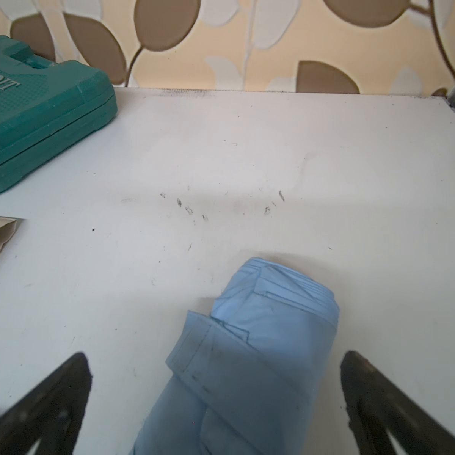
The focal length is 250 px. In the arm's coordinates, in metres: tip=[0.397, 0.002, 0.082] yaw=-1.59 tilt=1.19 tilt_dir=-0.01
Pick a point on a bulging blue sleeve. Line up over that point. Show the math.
Bulging blue sleeve: pixel (248, 357)
Spot straight below the gripper: (215, 386)
Gap right in the image ≈ 0.016 m
Gap up in the image ≈ 0.011 m
Image right, in the arm's axes = (cos(yaw), sin(yaw)) = (cos(-1.59), sin(-1.59)) = (-0.019, -1.000)
Image up, in the arm's axes = (-sin(yaw), cos(yaw)) = (1.000, -0.019)
Move = gap right × image right + gap up × image up = 0.016 × (-0.019, -1.000) + 0.011 × (1.000, -0.019) = (0.011, -0.016) m
Goal = tip + move = (0.397, 0.002) + (0.011, -0.016) = (0.408, -0.014) m
Length of the move = √(0.011² + (-0.016)²) = 0.019 m
Lined up before the move (within 0.02 m)? 0.019 < 0.02, so yes
